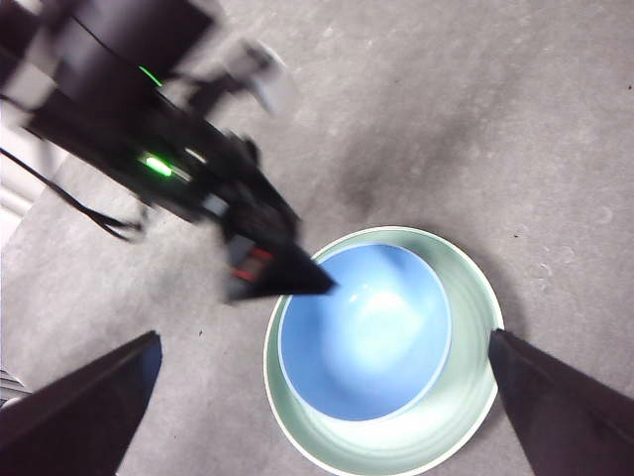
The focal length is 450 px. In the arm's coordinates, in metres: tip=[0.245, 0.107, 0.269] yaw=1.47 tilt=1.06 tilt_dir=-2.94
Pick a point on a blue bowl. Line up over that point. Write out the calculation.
Blue bowl: at (364, 347)
Where the gripper would land: (495, 466)
Gap right in the picture: about -0.086 m
Gap up in the picture: about 0.094 m
Picture right, in the arm's axes = (cos(yaw), sin(yaw)) = (cos(1.47), sin(1.47)) = (0.101, 0.995)
Picture up, in the arm's axes = (-sin(yaw), cos(yaw)) = (-0.995, 0.101)
Move = gap right * picture right + gap up * picture up = -0.086 * (0.101, 0.995) + 0.094 * (-0.995, 0.101) = (-0.102, -0.076) m
Goal = tip + move = (0.245, 0.107) + (-0.102, -0.076) = (0.143, 0.031) m
Distance to move = sqrt((-0.102)^2 + (-0.076)^2) = 0.127 m
Already lined up (within 0.02 m)? 0.127 >= 0.02, so no
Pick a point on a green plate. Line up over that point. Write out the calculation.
Green plate: at (406, 443)
Where the gripper would land: (495, 466)
Gap right in the picture: about -0.059 m
Gap up in the picture: about 0.018 m
Picture right, in the arm's axes = (cos(yaw), sin(yaw)) = (cos(1.47), sin(1.47)) = (0.101, 0.995)
Picture up, in the arm's axes = (-sin(yaw), cos(yaw)) = (-0.995, 0.101)
Move = gap right * picture right + gap up * picture up = -0.059 * (0.101, 0.995) + 0.018 * (-0.995, 0.101) = (-0.024, -0.057) m
Goal = tip + move = (0.245, 0.107) + (-0.024, -0.057) = (0.221, 0.050) m
Distance to move = sqrt((-0.024)^2 + (-0.057)^2) = 0.062 m
Already lined up (within 0.02 m)? 0.062 >= 0.02, so no
